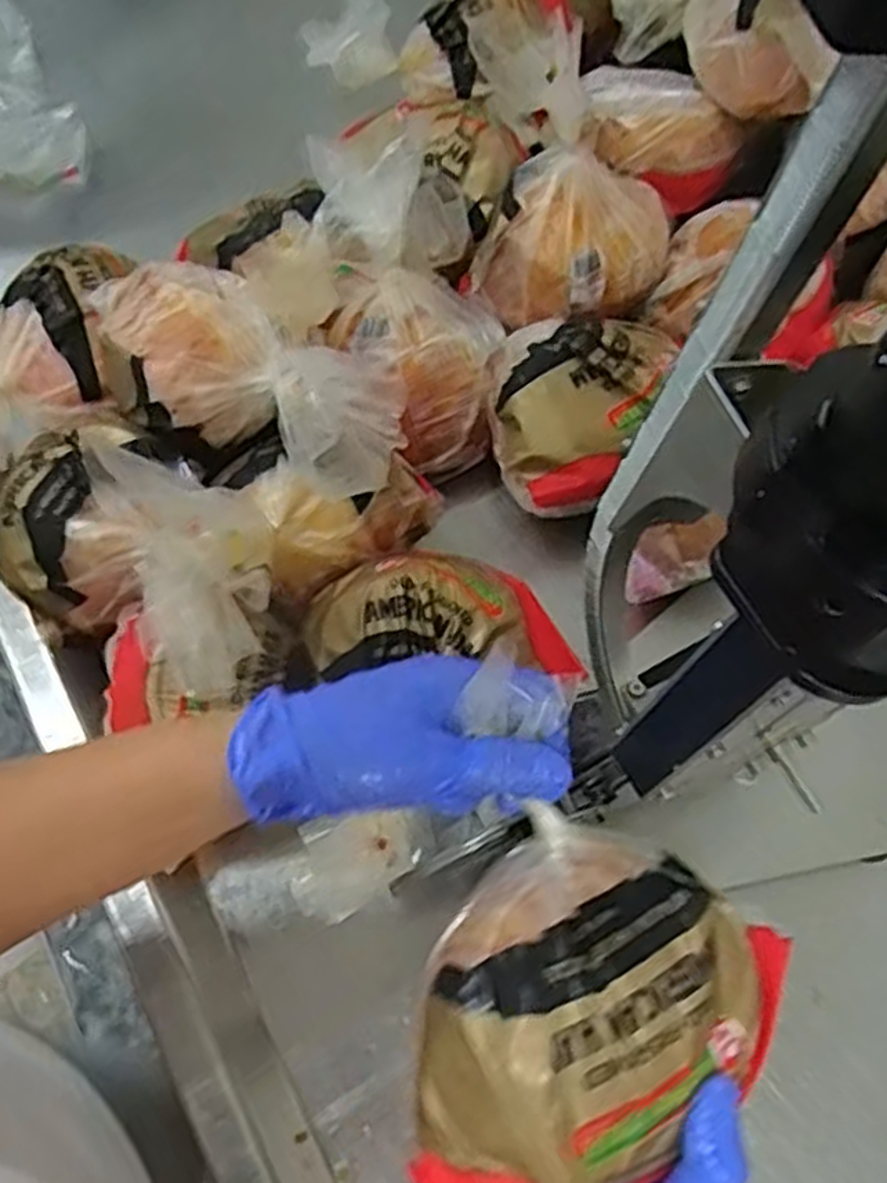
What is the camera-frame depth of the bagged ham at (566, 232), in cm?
61.9
